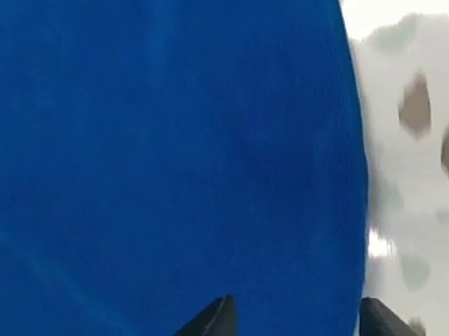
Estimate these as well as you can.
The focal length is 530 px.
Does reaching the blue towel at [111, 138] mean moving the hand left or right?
left

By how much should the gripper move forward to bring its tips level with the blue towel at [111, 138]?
approx. 3.6 inches

